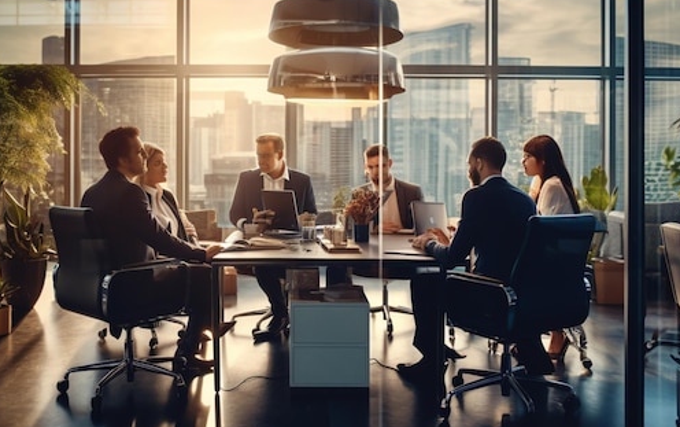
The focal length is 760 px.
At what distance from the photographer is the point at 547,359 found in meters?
4.29

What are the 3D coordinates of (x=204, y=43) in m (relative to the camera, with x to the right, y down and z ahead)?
(-1.64, -2.06, 9.23)

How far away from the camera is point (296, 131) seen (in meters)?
9.44

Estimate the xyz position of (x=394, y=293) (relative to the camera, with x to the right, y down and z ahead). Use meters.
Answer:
(0.54, 0.79, 7.60)

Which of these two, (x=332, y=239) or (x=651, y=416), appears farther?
(x=332, y=239)

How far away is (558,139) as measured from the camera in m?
9.27

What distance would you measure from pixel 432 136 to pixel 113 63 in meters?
4.01

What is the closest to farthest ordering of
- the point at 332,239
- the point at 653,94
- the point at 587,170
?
1. the point at 653,94
2. the point at 332,239
3. the point at 587,170

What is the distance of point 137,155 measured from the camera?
13.9 feet

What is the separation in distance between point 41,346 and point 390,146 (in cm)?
544

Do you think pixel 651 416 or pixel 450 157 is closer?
pixel 651 416

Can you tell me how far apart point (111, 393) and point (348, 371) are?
4.25 ft

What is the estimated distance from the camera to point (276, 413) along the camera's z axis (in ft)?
12.2

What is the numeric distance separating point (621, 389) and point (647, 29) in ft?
6.68

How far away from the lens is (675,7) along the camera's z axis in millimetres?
3207

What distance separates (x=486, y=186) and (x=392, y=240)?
1214mm

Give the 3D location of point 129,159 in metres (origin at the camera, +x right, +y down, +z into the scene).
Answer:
(-1.16, -0.29, 4.20)

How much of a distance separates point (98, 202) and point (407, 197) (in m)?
2.62

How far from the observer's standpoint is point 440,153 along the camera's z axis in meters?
9.54

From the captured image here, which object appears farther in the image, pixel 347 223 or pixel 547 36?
pixel 547 36

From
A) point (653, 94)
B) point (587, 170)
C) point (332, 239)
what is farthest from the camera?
point (587, 170)

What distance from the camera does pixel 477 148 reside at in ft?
13.1

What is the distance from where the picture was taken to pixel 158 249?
4.07 meters
